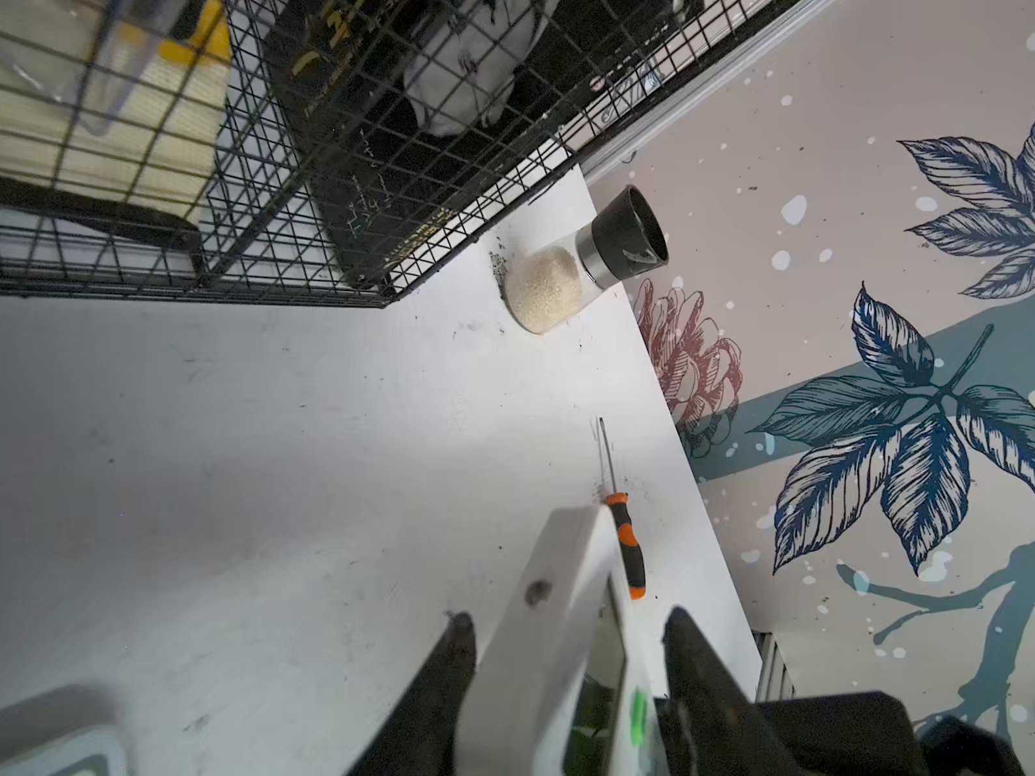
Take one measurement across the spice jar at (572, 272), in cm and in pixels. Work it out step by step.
Physical size: about 13.7 cm
Edges: (511, 313), (656, 219)
Apparent size = sqrt((656 - 511)^2 + (313 - 219)^2) = 173 px
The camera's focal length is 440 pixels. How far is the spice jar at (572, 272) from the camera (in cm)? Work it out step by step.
Depth = focal length * physical size / apparent size = 440 * 13.7 / 173 = 34.8 cm
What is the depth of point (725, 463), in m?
0.65
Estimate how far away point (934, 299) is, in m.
0.51
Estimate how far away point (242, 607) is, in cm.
16.4
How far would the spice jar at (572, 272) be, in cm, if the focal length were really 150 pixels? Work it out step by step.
Depth = focal length * physical size / apparent size = 150 * 13.7 / 173 = 11.9 cm
